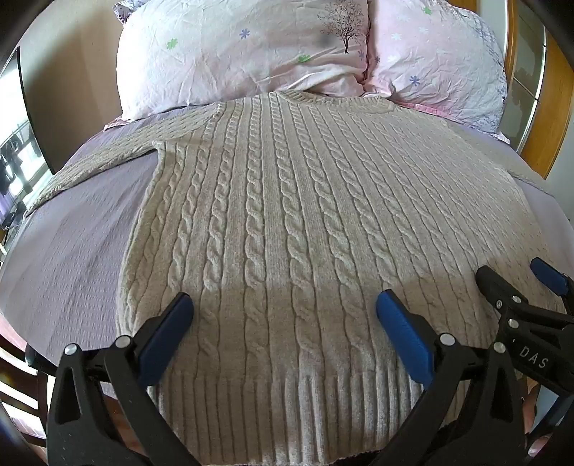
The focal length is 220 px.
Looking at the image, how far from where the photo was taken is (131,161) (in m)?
0.231

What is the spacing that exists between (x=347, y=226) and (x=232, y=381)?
11.8 cm

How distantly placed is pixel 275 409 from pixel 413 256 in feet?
0.401

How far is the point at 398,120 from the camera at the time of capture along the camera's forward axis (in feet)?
0.960

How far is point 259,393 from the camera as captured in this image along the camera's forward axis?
82mm

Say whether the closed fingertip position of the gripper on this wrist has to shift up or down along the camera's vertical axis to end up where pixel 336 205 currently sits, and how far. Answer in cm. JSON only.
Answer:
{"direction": "up", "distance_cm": 5.6}

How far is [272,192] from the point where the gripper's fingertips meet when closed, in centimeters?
7.8

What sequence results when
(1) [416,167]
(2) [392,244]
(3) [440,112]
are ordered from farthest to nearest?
(3) [440,112], (1) [416,167], (2) [392,244]

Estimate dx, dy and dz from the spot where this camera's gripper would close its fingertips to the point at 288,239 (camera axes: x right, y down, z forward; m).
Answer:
(0.002, -0.032, 0.009)

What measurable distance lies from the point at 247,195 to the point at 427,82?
0.459 m

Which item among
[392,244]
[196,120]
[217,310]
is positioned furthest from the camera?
[196,120]

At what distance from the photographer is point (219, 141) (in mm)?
229

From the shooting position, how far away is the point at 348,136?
23.8 centimetres

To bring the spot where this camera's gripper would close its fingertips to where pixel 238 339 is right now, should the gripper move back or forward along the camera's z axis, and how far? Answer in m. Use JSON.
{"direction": "back", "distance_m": 0.031}

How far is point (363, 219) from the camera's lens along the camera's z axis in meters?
0.151

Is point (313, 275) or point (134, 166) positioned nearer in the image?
point (313, 275)

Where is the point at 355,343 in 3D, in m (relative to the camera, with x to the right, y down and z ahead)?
(0.034, 0.054, 0.097)

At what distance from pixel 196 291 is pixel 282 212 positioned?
0.079 meters

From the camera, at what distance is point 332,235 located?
0.142m

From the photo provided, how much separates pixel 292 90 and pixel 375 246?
0.330m

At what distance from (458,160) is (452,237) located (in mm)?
169

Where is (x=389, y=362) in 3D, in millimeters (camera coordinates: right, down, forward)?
(52, 65, 89)

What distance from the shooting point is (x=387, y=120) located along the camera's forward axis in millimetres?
285

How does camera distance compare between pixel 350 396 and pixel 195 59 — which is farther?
pixel 195 59

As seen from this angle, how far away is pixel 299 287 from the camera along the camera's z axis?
11.8 centimetres

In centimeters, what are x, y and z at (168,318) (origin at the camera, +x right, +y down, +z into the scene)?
(-5.2, 3.7, 8.2)

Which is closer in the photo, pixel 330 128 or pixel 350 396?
pixel 350 396
